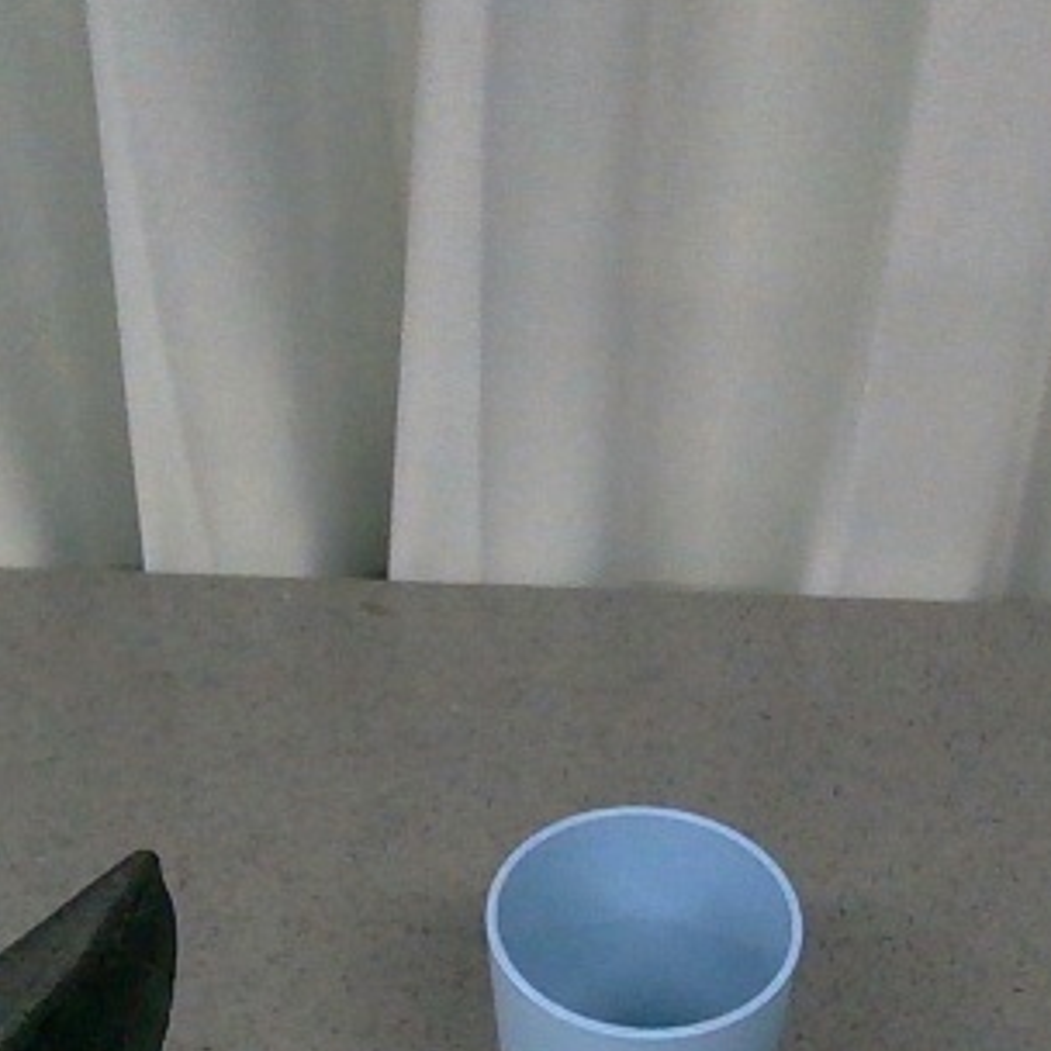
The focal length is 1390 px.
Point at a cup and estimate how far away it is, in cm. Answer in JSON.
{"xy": [648, 928], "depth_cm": 38.9}
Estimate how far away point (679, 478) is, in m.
0.656
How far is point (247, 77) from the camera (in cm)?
54.4
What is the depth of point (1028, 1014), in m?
0.447
